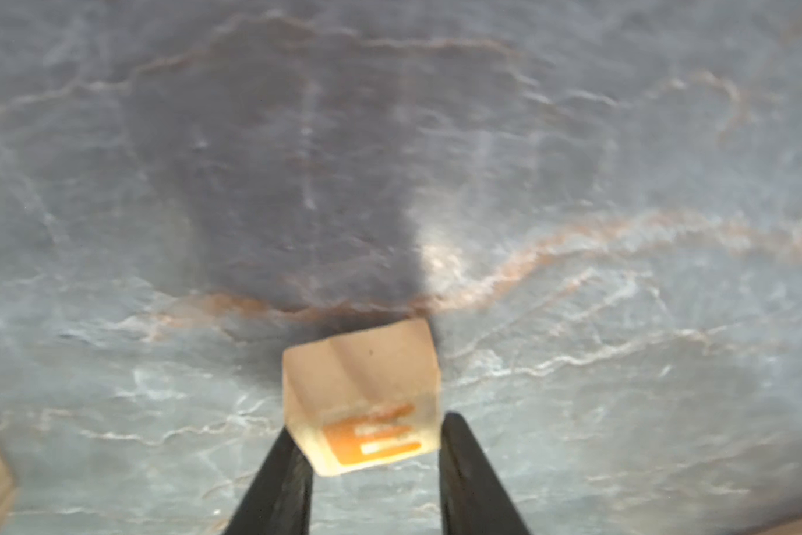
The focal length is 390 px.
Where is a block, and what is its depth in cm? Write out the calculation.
Position in the image: (361, 382)
Edge pixels: (285, 416), (439, 382)
Size in the image = sqrt((439 - 285)^2 + (416 - 382)^2) = 158 px
Real size ≈ 3.2 cm
Distance = focal length * real size / size in the image = 390 * 3.2 / 158 = 7.9 cm
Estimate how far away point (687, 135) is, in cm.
7.5
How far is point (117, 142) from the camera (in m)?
0.063
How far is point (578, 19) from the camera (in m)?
0.062
